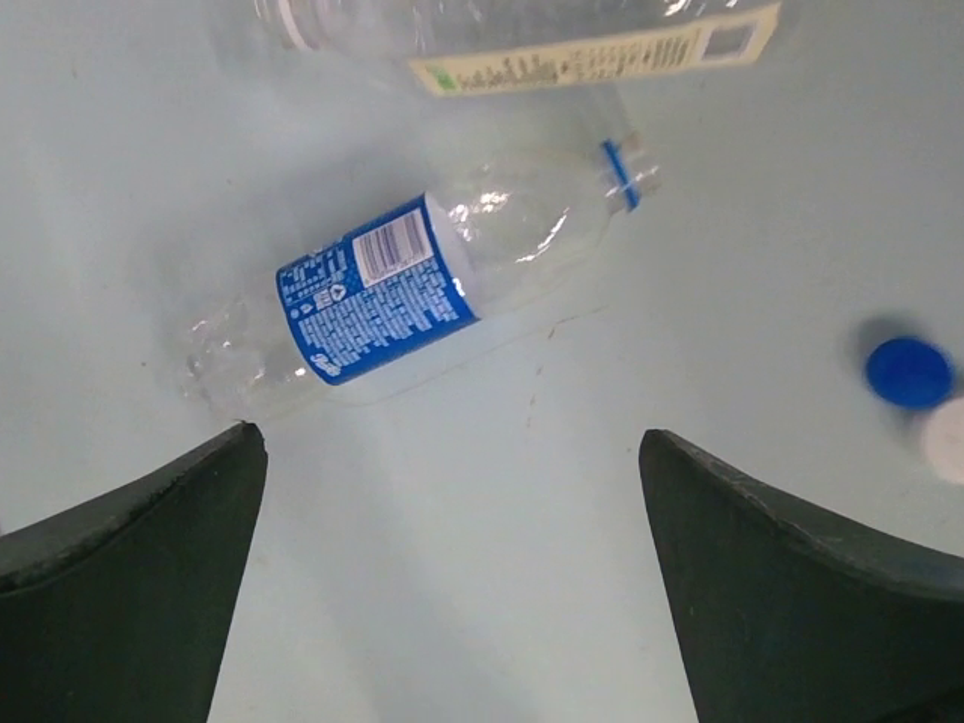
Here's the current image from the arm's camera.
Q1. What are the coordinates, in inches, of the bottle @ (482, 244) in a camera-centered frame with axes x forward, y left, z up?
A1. (10.6, -0.4, 1.9)

